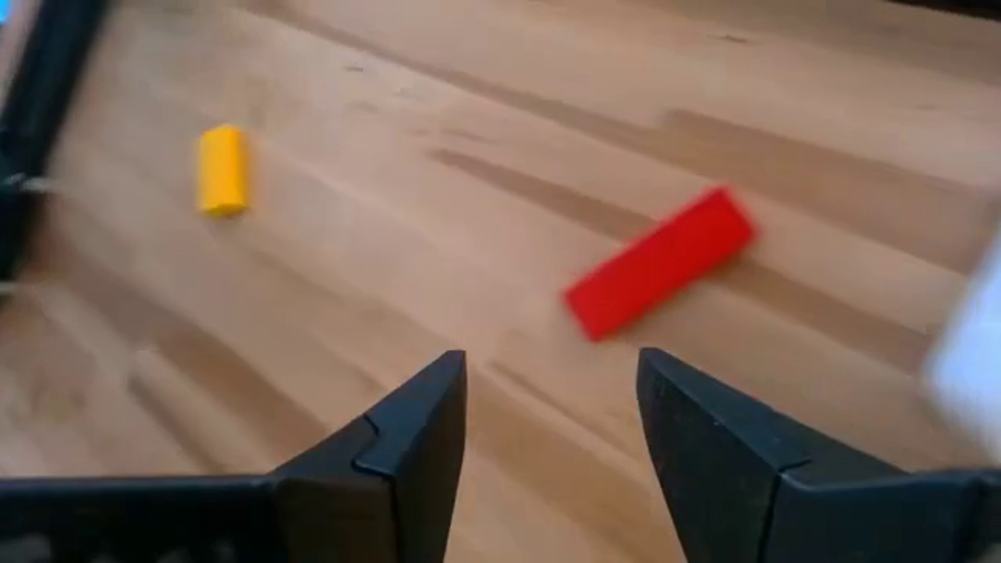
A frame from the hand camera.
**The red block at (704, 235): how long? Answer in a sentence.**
Measured along its longest side, the red block at (704, 235) is about 3.4 inches.

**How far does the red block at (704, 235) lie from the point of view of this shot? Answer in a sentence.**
The picture puts the red block at (704, 235) at a depth of 8.9 inches.

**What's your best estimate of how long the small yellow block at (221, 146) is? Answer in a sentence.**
Along its longest axis, the small yellow block at (221, 146) measures 2.5 inches.

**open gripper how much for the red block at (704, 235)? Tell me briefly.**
The red block at (704, 235) has a width of 1.1 inches.

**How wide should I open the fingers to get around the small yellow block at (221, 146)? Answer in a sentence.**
The breadth of the small yellow block at (221, 146) is about 1.4 inches.

